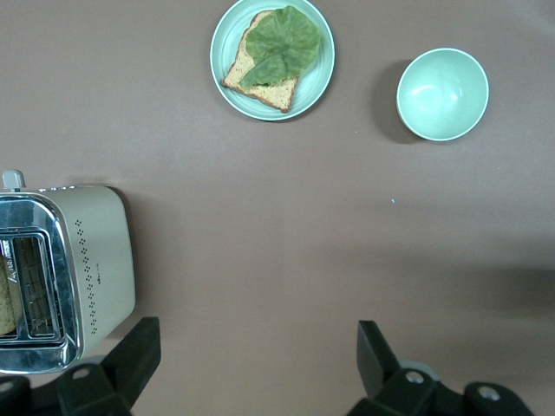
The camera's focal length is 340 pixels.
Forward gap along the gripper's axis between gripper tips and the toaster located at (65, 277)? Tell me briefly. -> The toaster located at (65, 277): 10.7 inches.
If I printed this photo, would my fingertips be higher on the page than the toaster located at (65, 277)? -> No.
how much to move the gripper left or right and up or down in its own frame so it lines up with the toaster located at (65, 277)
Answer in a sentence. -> It's 10.8 inches to the left and 1.9 inches down in the gripper's frame.
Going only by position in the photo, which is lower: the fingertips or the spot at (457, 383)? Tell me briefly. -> The spot at (457, 383) is lower in the photo.
